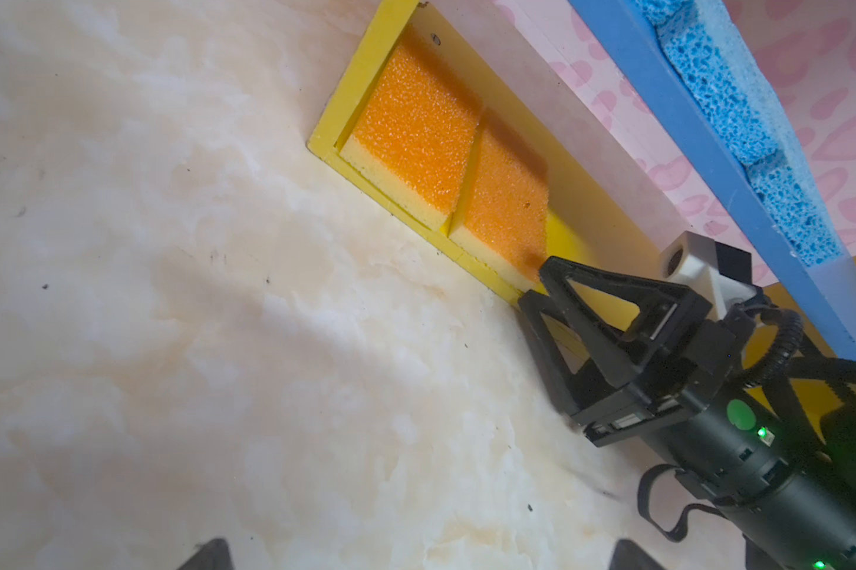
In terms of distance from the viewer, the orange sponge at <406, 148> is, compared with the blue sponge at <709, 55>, farther.
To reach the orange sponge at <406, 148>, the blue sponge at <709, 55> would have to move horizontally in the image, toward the left.
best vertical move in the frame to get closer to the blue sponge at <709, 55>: up
